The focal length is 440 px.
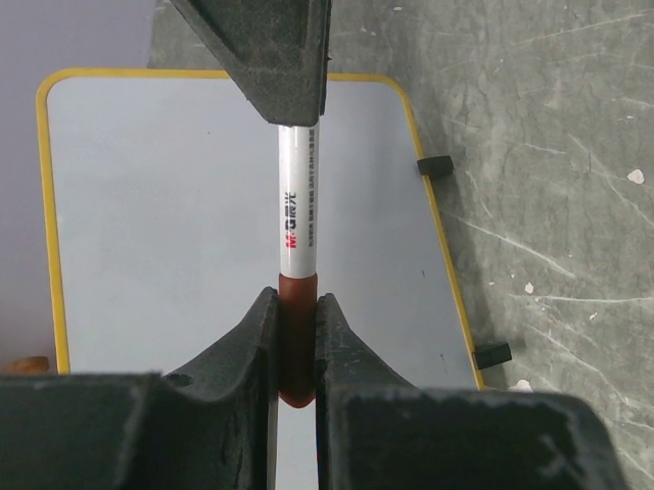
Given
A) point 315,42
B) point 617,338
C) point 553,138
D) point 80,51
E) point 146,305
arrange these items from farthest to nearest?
point 80,51 → point 553,138 → point 617,338 → point 146,305 → point 315,42

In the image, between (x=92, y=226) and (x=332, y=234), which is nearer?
(x=92, y=226)

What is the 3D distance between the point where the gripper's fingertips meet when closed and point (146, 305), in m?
0.162

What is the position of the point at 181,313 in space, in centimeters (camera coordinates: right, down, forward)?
(-9.2, 4.4, 27.7)

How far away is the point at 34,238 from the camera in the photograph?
0.575 metres

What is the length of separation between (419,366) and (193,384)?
273 millimetres

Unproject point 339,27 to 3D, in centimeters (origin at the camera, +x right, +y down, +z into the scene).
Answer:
(1.4, -23.3, 47.0)

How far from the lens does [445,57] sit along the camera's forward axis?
0.399 m

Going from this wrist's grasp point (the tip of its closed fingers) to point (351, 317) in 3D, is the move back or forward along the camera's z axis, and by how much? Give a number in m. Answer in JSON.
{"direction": "forward", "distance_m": 0.166}

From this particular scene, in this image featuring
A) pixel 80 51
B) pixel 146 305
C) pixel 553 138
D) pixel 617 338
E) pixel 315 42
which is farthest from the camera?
pixel 80 51

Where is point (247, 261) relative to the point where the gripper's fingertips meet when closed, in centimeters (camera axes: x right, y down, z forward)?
(-4.6, -0.7, 15.3)

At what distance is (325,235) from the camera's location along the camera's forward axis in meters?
0.328

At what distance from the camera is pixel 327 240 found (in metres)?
0.327

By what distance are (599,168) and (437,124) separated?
136mm

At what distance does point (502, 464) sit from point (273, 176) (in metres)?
0.307

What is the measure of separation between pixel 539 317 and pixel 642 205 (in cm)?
10.6

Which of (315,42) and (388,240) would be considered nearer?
(315,42)

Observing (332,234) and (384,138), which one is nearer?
(332,234)

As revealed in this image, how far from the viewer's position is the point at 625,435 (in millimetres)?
302

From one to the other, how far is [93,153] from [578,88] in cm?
35.2

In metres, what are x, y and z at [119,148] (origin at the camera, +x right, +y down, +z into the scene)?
(-0.138, -0.064, 0.290)

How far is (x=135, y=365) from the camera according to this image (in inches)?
10.24

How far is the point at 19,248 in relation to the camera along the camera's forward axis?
563 millimetres

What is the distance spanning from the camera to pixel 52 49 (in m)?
0.573

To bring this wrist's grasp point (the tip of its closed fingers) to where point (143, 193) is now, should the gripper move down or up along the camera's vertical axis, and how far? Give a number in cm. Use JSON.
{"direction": "up", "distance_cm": 5.2}

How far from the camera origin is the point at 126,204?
282 mm
